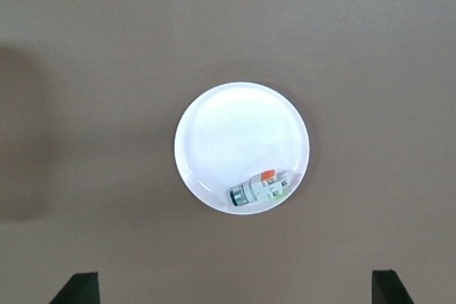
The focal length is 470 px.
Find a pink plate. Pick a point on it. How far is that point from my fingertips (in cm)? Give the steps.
Where the fingertips would meet: at (235, 280), depth ≈ 16.4 cm
Pink plate: at (241, 145), depth ≈ 64.2 cm
Forward = object depth - fingertip depth = 64.2 - 16.4 = 47.8 cm
Right of the fingertips ≈ -2.4 cm
Down from the fingertips ≈ -1.4 cm
Distance = sqrt(forward^2 + right^2 + down^2) = sqrt(47.8^2 + (-2.4)^2 + (-1.4)^2) = 47.9 cm
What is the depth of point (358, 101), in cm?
63.7
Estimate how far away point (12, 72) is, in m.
0.642
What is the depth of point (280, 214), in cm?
66.1
